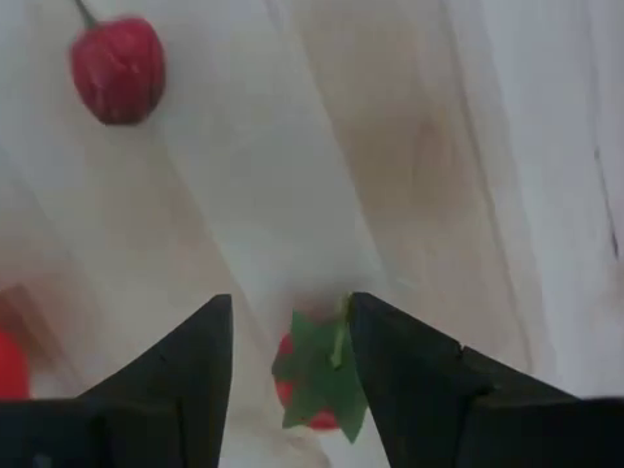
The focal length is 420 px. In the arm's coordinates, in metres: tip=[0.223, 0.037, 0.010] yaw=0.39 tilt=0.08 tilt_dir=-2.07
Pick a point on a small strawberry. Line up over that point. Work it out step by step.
Small strawberry: pixel (319, 377)
Going straight down, the gripper lands at: (290, 264)
Error right in the picture ≈ 0.009 m
Error up in the picture ≈ -0.023 m
Picture right, in the arm's axes = (cos(yaw), sin(yaw)) = (cos(0.39), sin(0.39)) = (0.925, 0.380)
Picture up, in the arm's axes = (-sin(yaw), cos(yaw)) = (-0.380, 0.925)
Move = error right × picture right + error up × picture up = 0.009 × (0.925, 0.380) + (-0.023) × (-0.380, 0.925) = (0.017, -0.018) m
Goal = tip + move = (0.223, 0.037) + (0.017, -0.018) = (0.240, 0.019) m
Distance to move = √(0.017² + (-0.018)²) = 0.025 m
Lined up before moving (within 0.02 m)? 0.025 ≥ 0.02, so no
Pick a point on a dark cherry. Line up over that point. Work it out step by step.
Dark cherry: pixel (116, 69)
Going straight down, the gripper lands at: (290, 264)
Error right in the picture ≈ -0.041 m
Error up in the picture ≈ 0.057 m
Picture right, in the arm's axes = (cos(yaw), sin(yaw)) = (cos(0.39), sin(0.39)) = (0.925, 0.380)
Picture up, in the arm's axes = (-sin(yaw), cos(yaw)) = (-0.380, 0.925)
Move = error right × picture right + error up × picture up = -0.041 × (0.925, 0.380) + 0.057 × (-0.380, 0.925) = (-0.060, 0.037) m
Goal = tip + move = (0.223, 0.037) + (-0.060, 0.037) = (0.163, 0.074) m
Distance to move = √((-0.060)² + 0.037²) = 0.070 m
Lined up before moving (within 0.02 m)? 0.070 ≥ 0.02, so no
